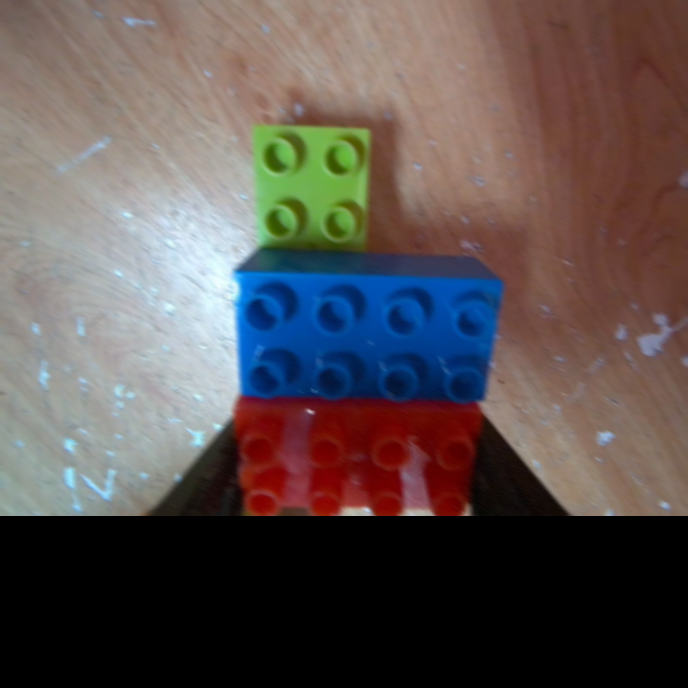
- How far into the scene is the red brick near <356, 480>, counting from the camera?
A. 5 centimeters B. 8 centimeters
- B
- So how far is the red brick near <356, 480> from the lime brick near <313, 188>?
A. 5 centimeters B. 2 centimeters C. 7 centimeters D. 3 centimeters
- C
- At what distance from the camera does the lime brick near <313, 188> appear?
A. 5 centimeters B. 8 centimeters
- B
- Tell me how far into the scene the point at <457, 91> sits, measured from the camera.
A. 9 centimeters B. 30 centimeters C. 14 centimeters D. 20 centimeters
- A
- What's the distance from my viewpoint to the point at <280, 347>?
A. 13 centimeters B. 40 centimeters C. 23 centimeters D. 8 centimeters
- D
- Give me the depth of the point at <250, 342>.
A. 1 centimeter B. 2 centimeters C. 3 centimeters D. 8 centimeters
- D
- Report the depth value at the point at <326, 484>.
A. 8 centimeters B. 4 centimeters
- A
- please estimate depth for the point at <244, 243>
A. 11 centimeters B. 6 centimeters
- A
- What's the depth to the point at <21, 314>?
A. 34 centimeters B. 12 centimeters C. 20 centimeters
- B
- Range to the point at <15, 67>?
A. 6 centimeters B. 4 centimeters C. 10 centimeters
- C
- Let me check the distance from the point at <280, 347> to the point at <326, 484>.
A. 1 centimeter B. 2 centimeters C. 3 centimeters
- C
